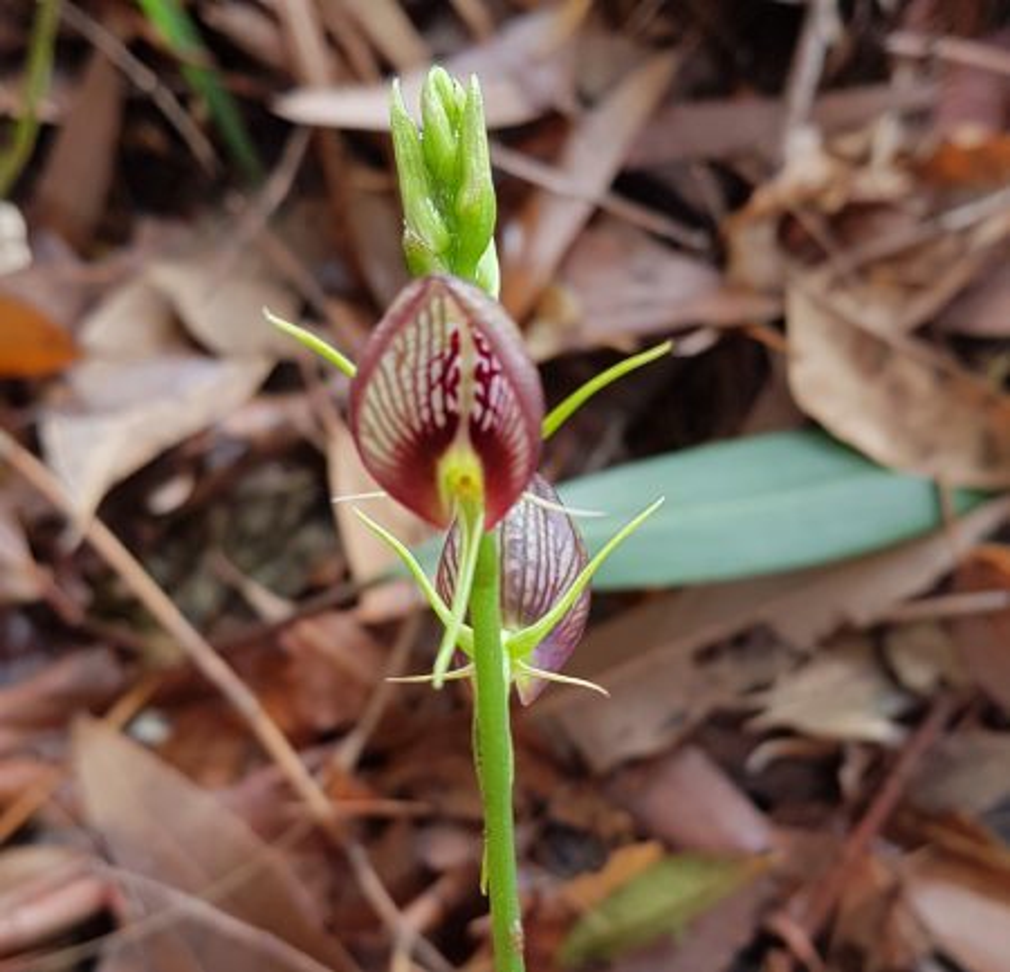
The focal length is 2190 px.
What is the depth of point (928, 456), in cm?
36.2
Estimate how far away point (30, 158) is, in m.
0.429
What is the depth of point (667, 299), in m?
0.386
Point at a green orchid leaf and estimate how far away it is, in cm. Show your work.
Position in the image: (753, 510)
Opposite edges: (582, 524), (977, 492)
Apparent size = √((977 - 582)² + (524 - 492)²) = 396 px
Real size ≈ 6.4 cm
Distance = focal length · real size / apparent size = 2190 · 6.4 / 396 = 35.4 cm
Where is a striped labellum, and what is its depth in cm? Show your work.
Position in the image: (447, 402)
Opposite edges: (432, 277), (485, 528)
Apparent size = √((485 - 432)² + (528 - 277)²) = 257 px
Real size ≈ 2.7 cm
Distance = focal length · real size / apparent size = 2190 · 2.7 / 257 = 23.0 cm
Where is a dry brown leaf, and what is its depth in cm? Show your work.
Position in the image: (759, 122)
Opposite edges: (631, 147), (934, 93)
Apparent size = √((934 - 631)² + (147 - 93)²) = 308 px
Real size ≈ 5.8 cm
Distance = focal length · real size / apparent size = 2190 · 5.8 / 308 = 41.2 cm
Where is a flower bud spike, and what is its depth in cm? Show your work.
Position in the image: (474, 185)
Opposite edges: (470, 277), (474, 77)
Apparent size = √((474 - 470)² + (277 - 77)²) = 200 px
Real size ≈ 2.1 cm
Distance = focal length · real size / apparent size = 2190 · 2.1 / 200 = 23.0 cm
